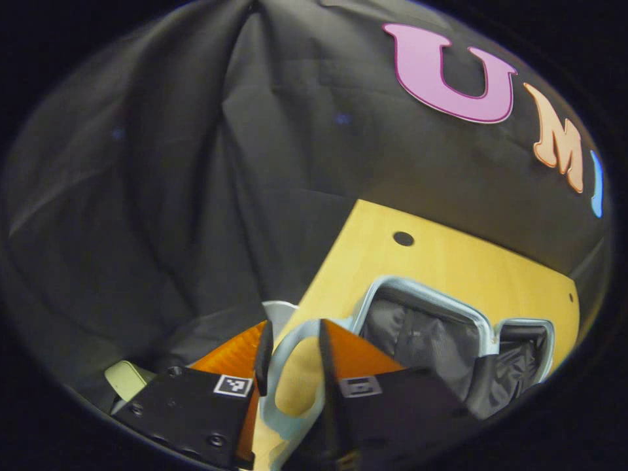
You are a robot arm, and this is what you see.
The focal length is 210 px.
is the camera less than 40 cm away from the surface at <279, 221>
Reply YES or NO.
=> NO.
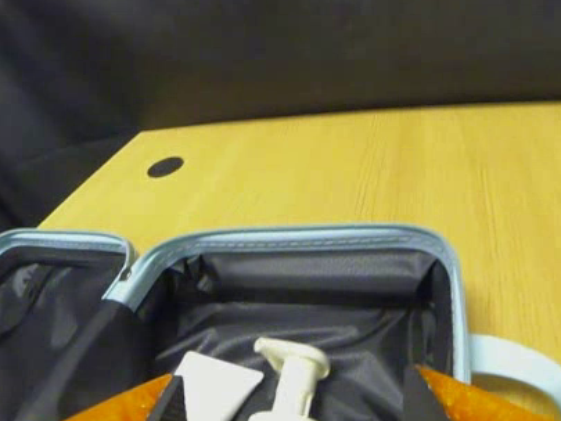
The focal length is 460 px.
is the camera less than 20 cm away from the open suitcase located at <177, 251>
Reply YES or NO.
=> NO.
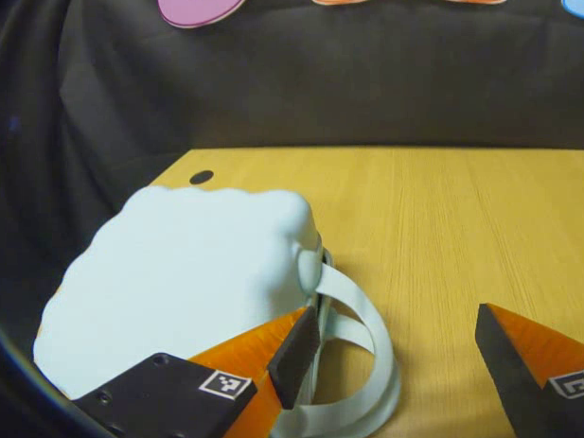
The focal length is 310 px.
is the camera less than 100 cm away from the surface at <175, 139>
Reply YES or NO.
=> YES.
